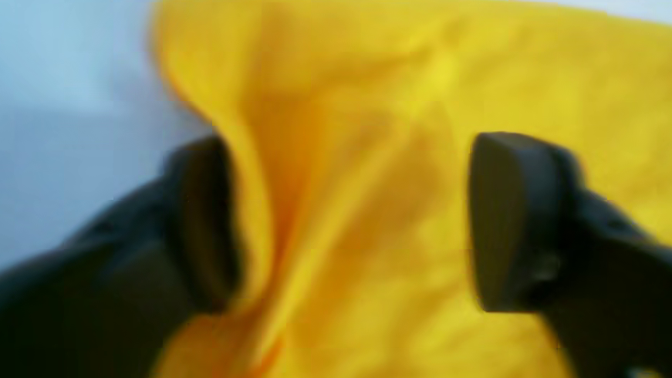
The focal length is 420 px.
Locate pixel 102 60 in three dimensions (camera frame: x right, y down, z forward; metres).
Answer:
(-0.067, -0.037, 0.126)

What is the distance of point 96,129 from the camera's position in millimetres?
125

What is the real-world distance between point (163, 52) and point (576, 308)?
12.6 centimetres

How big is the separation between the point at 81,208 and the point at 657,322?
137mm

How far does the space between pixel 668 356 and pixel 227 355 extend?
0.306ft

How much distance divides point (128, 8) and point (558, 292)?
0.14 meters

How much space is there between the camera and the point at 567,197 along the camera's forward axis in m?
0.07

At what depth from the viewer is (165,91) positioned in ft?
0.42

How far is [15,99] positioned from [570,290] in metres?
0.15

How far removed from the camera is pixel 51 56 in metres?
0.12

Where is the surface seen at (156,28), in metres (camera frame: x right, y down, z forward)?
(-0.053, -0.048, 0.128)

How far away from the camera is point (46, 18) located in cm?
12.4

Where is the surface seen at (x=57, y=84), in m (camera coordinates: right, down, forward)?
(-0.078, -0.030, 0.124)

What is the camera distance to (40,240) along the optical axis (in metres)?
0.12

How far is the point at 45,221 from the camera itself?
12.4 cm

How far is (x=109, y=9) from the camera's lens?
0.415ft

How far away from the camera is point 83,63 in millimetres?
125

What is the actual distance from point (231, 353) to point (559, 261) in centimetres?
8.1
